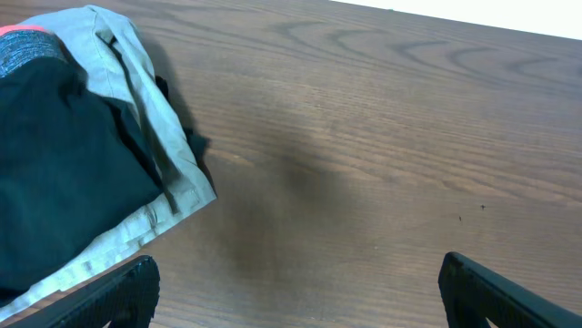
To point the jaws dead-on at the white cloth at pixel <95, 32>, how much should they move horizontally and vertically in the gripper's frame?

left by 19.7 cm / up by 6.2 cm

Compute the depth of the white cloth at pixel <95, 32> in camera coordinates.

29.3 cm

